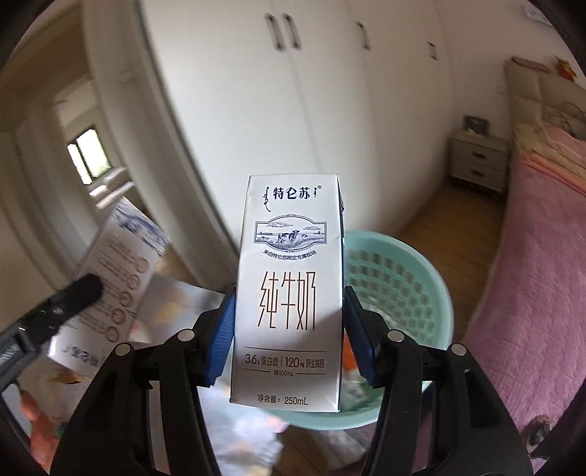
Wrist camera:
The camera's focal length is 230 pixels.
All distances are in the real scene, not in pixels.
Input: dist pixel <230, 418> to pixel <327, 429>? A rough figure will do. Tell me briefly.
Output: Approximately 13 cm.
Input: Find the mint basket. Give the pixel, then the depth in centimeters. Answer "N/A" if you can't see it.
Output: <399, 278>, 29 cm
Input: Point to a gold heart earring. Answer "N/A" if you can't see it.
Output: N/A
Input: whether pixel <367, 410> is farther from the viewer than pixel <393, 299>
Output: No
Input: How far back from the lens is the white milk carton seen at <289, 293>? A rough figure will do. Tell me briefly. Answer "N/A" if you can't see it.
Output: It's 10 cm away.
